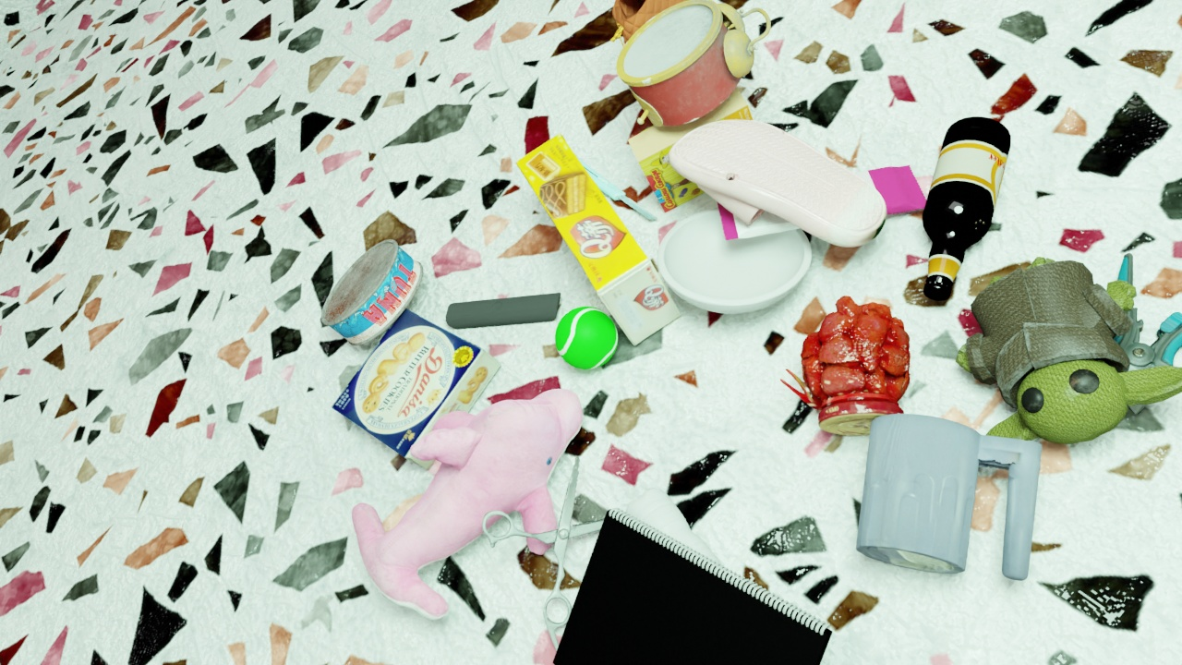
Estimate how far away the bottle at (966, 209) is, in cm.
77.9
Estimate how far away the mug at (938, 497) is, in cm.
64.8
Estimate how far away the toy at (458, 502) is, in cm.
80.7
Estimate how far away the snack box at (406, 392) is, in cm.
95.1
